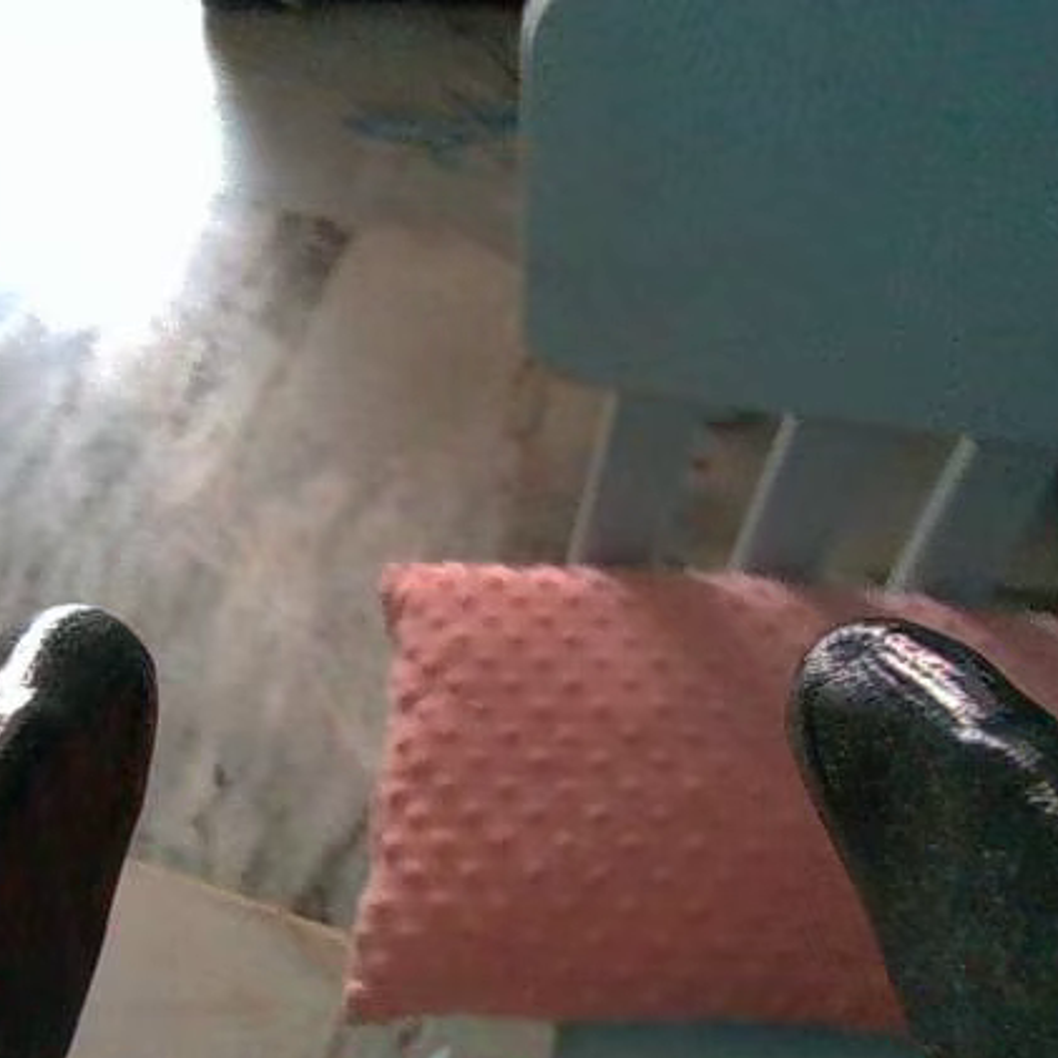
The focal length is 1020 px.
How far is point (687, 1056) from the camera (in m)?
0.484
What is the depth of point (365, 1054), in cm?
76.7
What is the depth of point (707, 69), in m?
0.409
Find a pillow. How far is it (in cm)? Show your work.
Location: (604, 802)
Edges: (773, 1022), (780, 585)
Apparent size = √((780 - 773)² + (1022 - 585)²) = 437 px
Real size ≈ 22.3 cm
Depth = focal length · real size / apparent size = 1020 · 22.3 / 437 = 52.1 cm
